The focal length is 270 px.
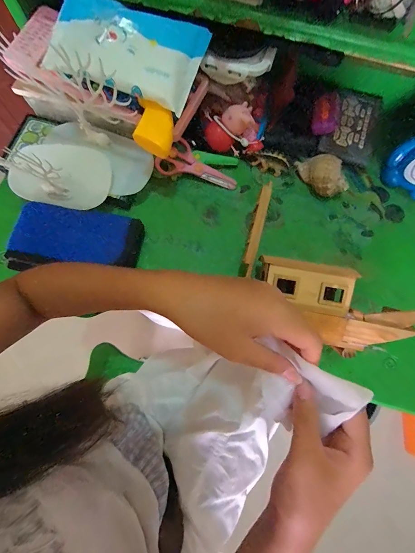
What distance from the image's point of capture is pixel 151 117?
0.32 m

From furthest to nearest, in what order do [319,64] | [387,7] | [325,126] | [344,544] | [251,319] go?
1. [344,544]
2. [325,126]
3. [319,64]
4. [387,7]
5. [251,319]

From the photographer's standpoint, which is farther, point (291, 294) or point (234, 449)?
point (234, 449)

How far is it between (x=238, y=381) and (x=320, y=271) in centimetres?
20.7

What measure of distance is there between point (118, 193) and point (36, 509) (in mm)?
341

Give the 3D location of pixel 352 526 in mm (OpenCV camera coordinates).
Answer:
(697, 1206, 1316)

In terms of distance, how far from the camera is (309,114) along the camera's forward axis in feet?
1.35

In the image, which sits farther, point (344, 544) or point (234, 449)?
point (344, 544)

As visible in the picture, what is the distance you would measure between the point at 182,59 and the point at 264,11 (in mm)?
108

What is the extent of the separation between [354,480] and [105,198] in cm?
39.9

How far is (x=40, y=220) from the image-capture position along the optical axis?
363mm

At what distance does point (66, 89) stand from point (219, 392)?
0.47 metres

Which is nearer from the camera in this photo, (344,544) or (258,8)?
(258,8)

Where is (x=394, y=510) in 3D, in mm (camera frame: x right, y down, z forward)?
(771, 964, 1124)

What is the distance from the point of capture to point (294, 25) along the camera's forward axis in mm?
312

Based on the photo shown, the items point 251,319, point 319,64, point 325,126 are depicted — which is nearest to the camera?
point 251,319

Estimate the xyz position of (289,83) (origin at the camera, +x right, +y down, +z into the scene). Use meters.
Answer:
(0.117, -0.276, 0.389)

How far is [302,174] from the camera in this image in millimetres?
416

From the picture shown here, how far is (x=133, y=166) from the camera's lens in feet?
1.27

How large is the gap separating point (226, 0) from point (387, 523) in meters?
1.76

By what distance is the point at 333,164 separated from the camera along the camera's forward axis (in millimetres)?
385

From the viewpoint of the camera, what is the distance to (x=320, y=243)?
15.72 inches

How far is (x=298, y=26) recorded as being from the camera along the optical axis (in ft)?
1.02
